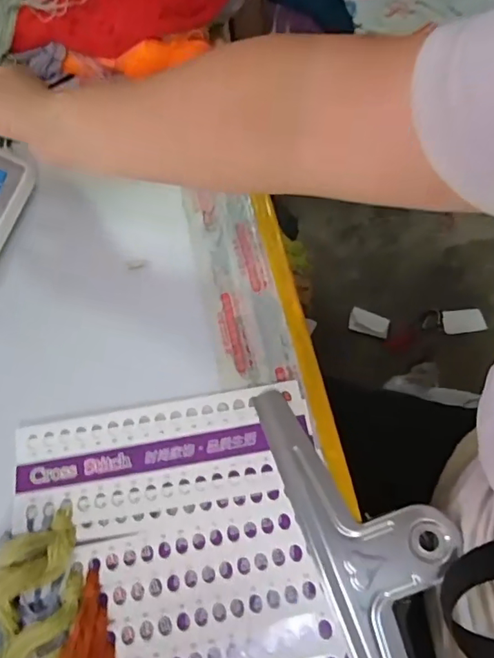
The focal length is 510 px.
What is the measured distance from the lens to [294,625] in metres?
0.368

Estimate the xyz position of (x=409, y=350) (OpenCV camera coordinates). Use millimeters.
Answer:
(340, 45, 1089)

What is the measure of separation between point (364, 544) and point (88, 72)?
581mm

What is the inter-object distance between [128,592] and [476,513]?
0.868ft

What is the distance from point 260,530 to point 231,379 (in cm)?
12.6

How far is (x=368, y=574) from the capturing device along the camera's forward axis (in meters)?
0.379

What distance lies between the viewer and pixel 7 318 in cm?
49.2

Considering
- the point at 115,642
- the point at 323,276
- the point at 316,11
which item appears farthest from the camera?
the point at 316,11

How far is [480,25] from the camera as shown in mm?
247

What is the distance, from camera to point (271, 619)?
14.55 inches

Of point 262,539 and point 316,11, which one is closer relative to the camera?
point 262,539

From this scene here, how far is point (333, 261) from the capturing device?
3.572 feet

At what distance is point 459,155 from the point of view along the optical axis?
0.261m

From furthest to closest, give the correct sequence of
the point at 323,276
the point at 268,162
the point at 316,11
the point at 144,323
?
the point at 316,11 > the point at 323,276 > the point at 144,323 > the point at 268,162

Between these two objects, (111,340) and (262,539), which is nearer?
(262,539)

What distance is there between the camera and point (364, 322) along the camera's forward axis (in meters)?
1.095

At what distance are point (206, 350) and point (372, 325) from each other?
68.9cm

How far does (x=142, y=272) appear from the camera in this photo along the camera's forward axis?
50.0cm

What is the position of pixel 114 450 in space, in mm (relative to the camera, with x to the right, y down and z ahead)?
(-112, 101, 424)

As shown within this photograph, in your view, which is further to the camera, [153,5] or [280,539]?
[153,5]

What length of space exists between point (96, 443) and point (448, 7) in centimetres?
158.2

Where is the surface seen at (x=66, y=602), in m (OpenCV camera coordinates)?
(-0.132, 0.199, 0.369)

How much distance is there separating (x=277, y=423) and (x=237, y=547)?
0.332 ft
